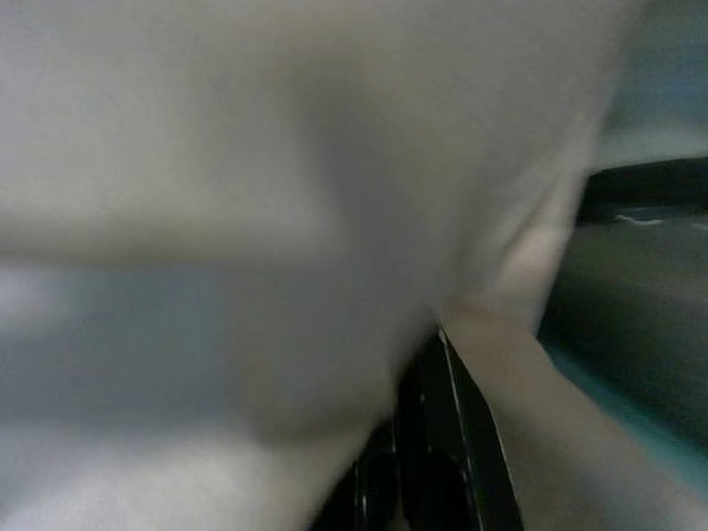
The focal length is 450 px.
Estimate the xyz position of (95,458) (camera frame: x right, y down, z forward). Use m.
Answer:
(-0.043, 0.032, 0.073)

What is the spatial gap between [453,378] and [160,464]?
50 mm

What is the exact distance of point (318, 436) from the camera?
0.07 metres

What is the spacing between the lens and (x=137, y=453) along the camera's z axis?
2.87 inches

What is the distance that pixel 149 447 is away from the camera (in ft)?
0.24

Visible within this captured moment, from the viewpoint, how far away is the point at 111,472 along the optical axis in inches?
2.87

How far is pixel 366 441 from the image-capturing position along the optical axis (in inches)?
2.80

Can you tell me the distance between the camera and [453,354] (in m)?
0.08

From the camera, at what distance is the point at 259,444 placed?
71 millimetres

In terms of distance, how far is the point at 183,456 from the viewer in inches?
2.85

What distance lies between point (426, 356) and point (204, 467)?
40mm

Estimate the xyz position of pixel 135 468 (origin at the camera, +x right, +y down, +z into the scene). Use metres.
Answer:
(-0.036, 0.033, 0.073)

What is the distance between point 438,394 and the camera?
0.07 metres

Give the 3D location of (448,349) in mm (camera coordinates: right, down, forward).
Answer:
(16, 15, 80)
